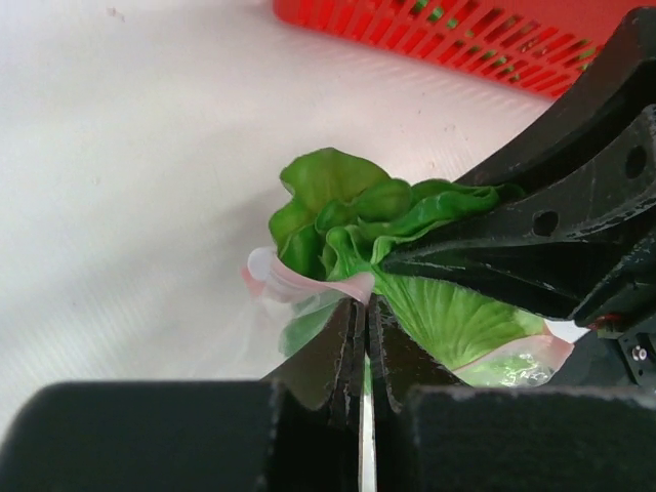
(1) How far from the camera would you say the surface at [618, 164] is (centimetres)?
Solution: 10.1 cm.
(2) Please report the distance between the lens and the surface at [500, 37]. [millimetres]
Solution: 314 mm.
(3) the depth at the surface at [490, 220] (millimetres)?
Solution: 142 mm.
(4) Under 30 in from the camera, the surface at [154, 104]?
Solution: Yes.
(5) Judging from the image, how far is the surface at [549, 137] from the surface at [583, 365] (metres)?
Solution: 0.365 m.
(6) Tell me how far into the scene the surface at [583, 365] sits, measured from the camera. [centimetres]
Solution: 40.7 cm.
